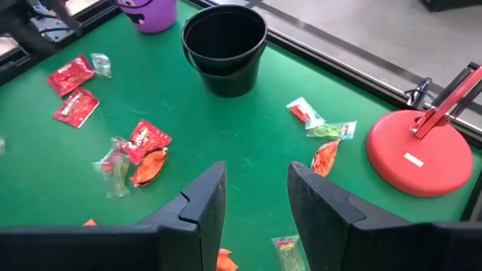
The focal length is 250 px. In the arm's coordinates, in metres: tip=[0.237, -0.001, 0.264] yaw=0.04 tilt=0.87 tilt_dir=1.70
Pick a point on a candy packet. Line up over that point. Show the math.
Candy packet: pixel (300, 108)
Where the gripper would land: (266, 240)
Gap right in the image ~ 0.072 m
Gap up in the image ~ 0.228 m
Image right, in the arm's axes = (cos(yaw), sin(yaw)) = (cos(0.04), sin(0.04)) = (0.999, 0.040)
Image up, in the arm's axes = (-sin(yaw), cos(yaw)) = (-0.040, 0.999)
Move = gap right * image right + gap up * image up = 0.072 * (0.999, 0.040) + 0.228 * (-0.040, 0.999) = (0.063, 0.231) m
New position = tip + move = (0.237, -0.001) + (0.063, 0.231) = (0.300, 0.230) m
Distance to move = sqrt(0.063**2 + 0.231**2) = 0.239 m
Lined up before moving (within 0.02 m)? 0.239 >= 0.02, so no
